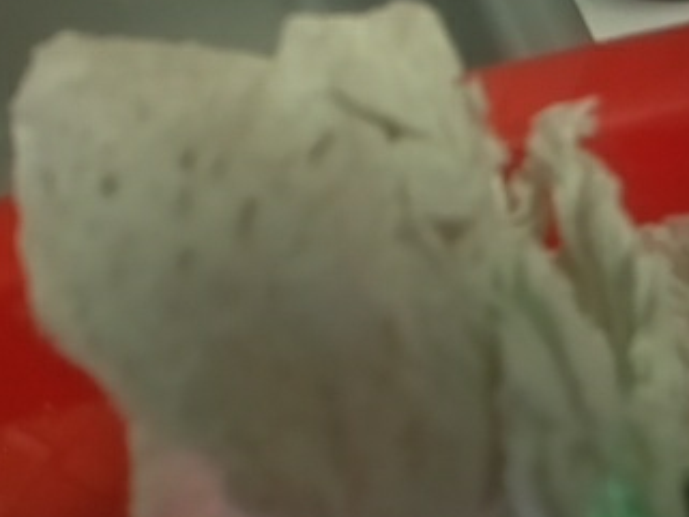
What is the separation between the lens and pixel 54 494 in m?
0.069

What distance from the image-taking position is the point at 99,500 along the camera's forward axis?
2.67 inches

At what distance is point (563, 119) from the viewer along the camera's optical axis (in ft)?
0.218

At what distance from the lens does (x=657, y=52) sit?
0.226 ft

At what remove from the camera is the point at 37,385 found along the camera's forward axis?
70 mm

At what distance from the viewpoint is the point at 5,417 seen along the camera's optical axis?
7.2 cm

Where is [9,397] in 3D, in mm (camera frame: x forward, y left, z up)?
(70, 33, -14)

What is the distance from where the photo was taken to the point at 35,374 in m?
0.069

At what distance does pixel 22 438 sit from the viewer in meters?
0.071

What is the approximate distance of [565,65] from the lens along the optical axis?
0.069m

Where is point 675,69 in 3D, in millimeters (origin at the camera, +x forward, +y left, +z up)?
(68, -32, 19)
